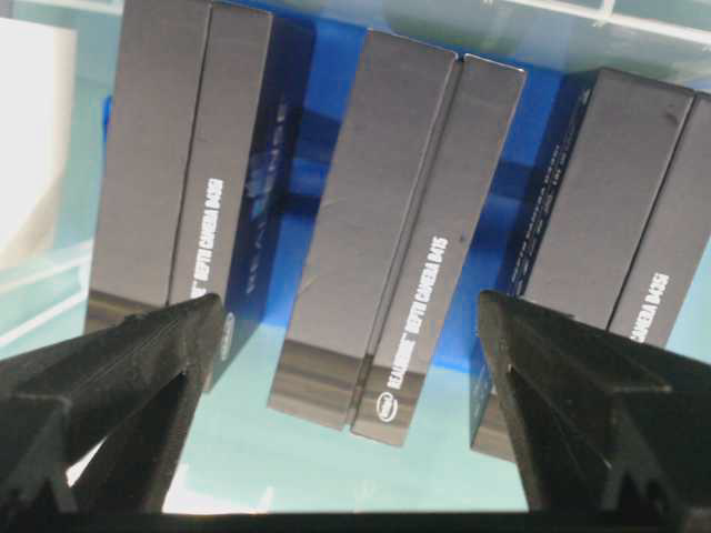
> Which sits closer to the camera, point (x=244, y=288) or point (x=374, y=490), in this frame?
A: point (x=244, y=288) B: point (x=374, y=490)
A
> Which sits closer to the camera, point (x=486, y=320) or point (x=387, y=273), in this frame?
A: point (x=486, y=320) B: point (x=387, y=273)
A
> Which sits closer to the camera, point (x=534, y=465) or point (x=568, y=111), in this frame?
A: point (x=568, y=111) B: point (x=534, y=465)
B
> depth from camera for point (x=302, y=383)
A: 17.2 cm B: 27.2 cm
B
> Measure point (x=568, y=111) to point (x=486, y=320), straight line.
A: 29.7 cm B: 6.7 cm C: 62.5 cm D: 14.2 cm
D
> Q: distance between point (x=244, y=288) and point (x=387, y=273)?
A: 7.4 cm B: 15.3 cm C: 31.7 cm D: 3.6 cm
A
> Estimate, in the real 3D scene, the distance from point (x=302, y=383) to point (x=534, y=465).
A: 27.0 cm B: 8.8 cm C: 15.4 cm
C
